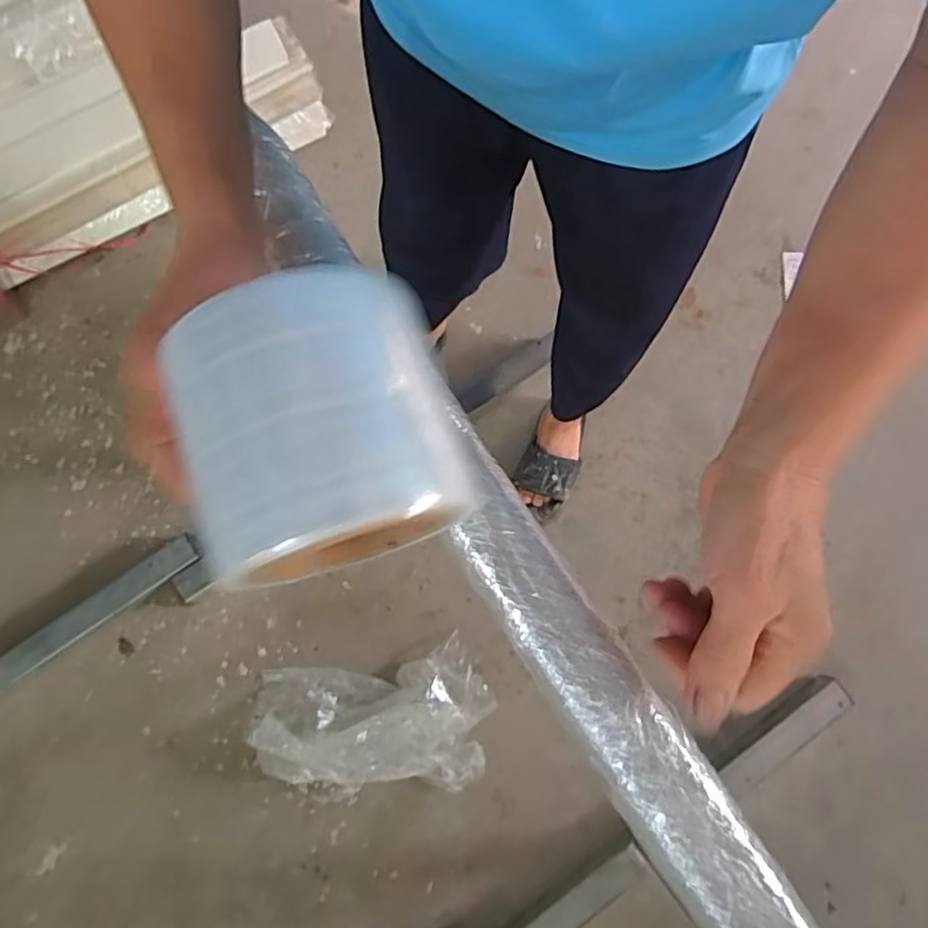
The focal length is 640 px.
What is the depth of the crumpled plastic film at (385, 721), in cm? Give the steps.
Edge pixels: (252, 748), (495, 699)
Actual size ≈ 38.5 cm
Apparent size = √((495 − 252)² + (748 − 699)²) = 248 px
Depth = focal length × actual size ÷ apparent size = 640 × 38.5 ÷ 248 = 99.4 cm
